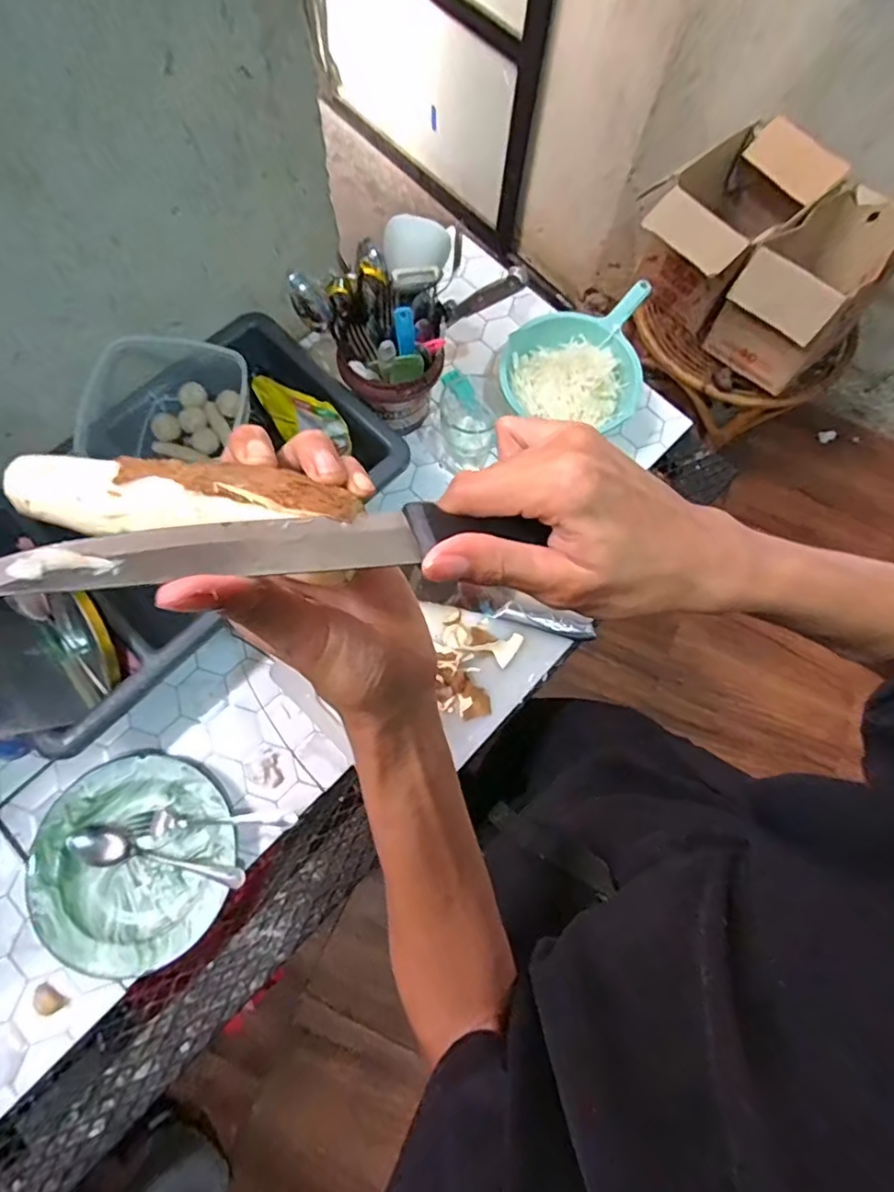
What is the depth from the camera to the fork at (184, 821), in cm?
63.4
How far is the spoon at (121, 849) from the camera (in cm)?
61.2
